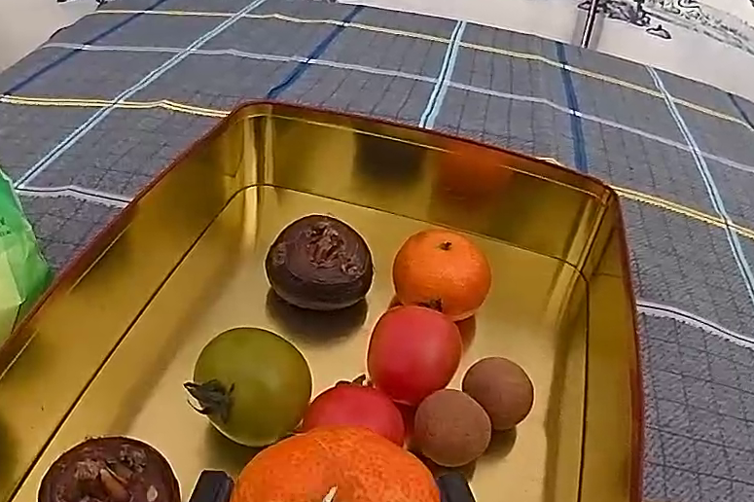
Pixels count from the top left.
Input: Were the wrist camera rolled upside down about its lens axis, would the green fruit seen at <248, 382> show up to the right or left of the dark brown fruit seen at <107, 492>? Answer in JSON.
Output: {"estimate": "left"}
Input: A horizontal scan of the image sees the green fruit seen at <248, 382> before the dark brown fruit seen at <107, 492>. At which edge, left or right, does the scan finish? Answer in JSON.
Output: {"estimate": "left"}
